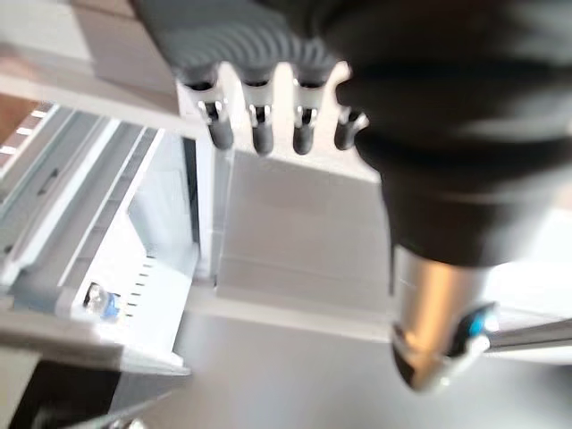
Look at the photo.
Roughly how far is pixel (216,142) from pixel (439,248) in the actual scene? Answer: Around 12cm
Okay, pixel (402,255) versus pixel (216,142): which one's closer to the camera? Answer: Pixel (402,255)
What's the depth of pixel (238,54) in this frame? Answer: Around 7cm
Between pixel (238,54) and pixel (402,255), what's the distance? Answer: Around 7cm
